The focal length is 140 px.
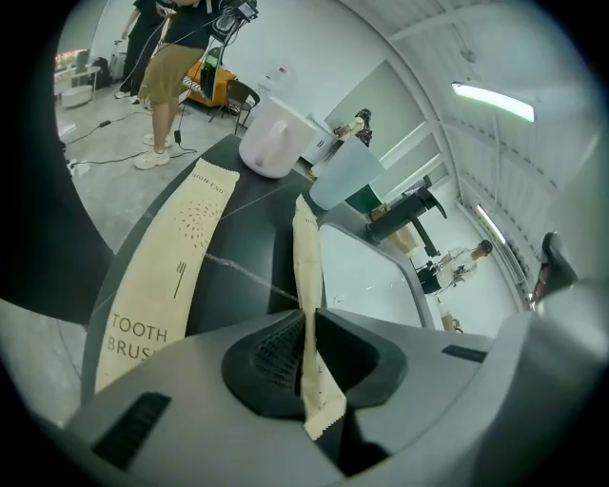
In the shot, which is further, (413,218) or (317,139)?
(317,139)

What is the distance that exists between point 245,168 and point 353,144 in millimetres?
159

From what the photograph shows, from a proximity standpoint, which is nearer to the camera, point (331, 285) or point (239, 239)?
point (239, 239)

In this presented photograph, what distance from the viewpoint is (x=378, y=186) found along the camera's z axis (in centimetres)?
327.7

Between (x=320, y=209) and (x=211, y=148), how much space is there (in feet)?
0.67

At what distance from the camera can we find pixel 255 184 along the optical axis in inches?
7.36

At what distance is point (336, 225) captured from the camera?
10.97 inches

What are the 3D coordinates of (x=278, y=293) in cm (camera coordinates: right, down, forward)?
(-2.6, 5.1, 13.4)

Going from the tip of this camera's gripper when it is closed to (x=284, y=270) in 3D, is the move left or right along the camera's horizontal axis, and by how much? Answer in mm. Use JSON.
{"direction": "left", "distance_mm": 30}

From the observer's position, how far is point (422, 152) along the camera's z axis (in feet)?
8.07

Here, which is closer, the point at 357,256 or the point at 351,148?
the point at 351,148

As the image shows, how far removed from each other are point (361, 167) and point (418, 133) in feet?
11.98

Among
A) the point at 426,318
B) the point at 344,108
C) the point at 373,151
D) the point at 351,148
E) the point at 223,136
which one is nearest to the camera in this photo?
the point at 351,148

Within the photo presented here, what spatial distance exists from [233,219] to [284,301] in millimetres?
100

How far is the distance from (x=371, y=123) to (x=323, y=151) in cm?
122.0

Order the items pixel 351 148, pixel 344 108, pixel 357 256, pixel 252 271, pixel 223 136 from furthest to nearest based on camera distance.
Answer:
pixel 344 108 > pixel 223 136 > pixel 357 256 > pixel 351 148 > pixel 252 271

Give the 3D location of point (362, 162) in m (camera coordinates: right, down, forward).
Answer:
(0.080, -0.111, 0.180)

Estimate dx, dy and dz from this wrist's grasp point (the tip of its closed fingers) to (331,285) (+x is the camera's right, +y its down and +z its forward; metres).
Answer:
(0.030, 0.011, 0.088)

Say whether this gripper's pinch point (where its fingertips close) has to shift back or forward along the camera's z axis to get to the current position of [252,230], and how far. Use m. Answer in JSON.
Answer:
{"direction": "forward", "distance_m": 0.042}

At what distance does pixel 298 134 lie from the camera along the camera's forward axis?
154 millimetres

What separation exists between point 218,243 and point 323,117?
292.2 cm

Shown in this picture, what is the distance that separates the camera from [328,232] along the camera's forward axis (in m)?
0.26

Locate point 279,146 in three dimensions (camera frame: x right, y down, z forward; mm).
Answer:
(-32, -116, 157)

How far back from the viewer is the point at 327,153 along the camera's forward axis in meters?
2.16

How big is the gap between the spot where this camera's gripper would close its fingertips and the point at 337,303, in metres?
0.09

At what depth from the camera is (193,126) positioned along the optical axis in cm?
116.9

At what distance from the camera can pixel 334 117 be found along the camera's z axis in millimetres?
2082
